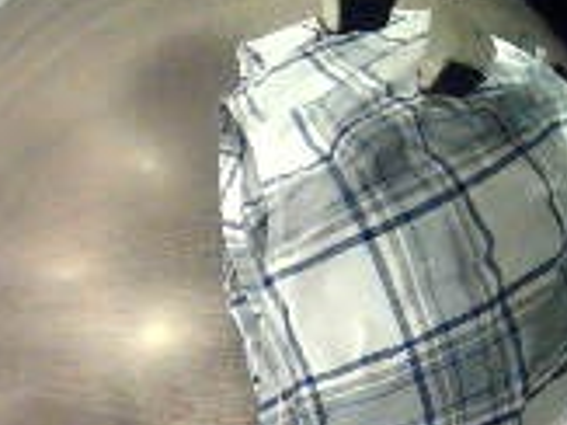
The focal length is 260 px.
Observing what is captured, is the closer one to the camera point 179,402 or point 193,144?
point 179,402

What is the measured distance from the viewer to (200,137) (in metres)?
0.125

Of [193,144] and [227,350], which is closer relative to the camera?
[227,350]

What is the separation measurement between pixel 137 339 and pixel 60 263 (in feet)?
0.233

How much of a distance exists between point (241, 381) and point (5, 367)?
0.637 feet

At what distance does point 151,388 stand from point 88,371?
0.044 metres

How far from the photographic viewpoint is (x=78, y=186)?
0.419 ft

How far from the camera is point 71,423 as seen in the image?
8.3 centimetres

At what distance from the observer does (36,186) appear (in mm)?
135

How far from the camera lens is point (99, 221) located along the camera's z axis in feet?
0.390

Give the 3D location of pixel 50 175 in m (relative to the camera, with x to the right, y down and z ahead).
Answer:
(-0.143, -0.040, 0.135)

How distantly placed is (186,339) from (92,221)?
84mm

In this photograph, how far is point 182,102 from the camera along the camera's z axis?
13.3 centimetres

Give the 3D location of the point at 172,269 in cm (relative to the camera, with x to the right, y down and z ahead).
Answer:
(-4.8, 2.3, 10.7)

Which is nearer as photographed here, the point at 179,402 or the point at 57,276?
the point at 179,402

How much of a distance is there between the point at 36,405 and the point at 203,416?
135 mm

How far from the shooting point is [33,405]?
86mm

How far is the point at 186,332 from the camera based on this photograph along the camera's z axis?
0.098m

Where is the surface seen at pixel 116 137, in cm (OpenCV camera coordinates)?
(-8.6, -4.9, 13.3)

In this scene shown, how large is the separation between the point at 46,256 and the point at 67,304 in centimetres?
3.7

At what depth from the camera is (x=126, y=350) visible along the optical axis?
9.6 cm
